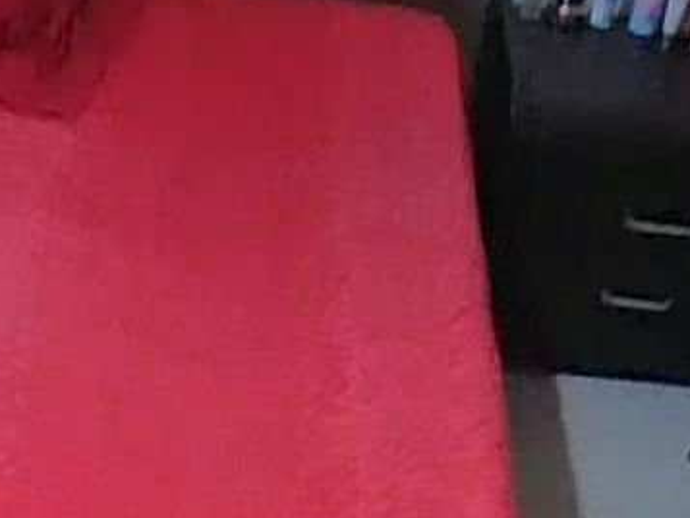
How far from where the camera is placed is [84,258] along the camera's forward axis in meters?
1.204

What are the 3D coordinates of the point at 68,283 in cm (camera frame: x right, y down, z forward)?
(-26.4, 2.4, 114.4)

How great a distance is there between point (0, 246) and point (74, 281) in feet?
0.268

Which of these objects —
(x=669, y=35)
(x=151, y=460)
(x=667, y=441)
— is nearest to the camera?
(x=151, y=460)

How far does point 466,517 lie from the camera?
35.28 inches

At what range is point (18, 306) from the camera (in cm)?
110.1

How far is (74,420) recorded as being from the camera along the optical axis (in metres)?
0.964

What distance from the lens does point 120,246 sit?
4.152 ft

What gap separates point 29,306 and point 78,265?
96 mm

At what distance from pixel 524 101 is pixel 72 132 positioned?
3.144ft

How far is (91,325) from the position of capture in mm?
1096

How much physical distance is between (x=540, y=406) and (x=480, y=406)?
0.906m

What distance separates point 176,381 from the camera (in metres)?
1.022

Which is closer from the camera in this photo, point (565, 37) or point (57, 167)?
point (57, 167)

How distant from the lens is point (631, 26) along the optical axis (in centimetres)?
201.9

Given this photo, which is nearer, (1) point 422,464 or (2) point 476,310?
(1) point 422,464

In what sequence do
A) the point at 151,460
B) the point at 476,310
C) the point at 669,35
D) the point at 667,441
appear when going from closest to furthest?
the point at 151,460 < the point at 476,310 < the point at 667,441 < the point at 669,35

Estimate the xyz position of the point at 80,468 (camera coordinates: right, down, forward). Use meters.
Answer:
(-0.205, 0.162, 0.916)

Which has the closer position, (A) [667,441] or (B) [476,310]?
(B) [476,310]

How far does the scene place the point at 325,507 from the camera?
88.3 cm

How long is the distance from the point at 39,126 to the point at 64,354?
34.5 cm

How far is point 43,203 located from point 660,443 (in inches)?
41.12

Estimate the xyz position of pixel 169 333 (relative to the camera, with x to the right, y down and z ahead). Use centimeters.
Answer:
(-15.8, 6.8, 107.4)
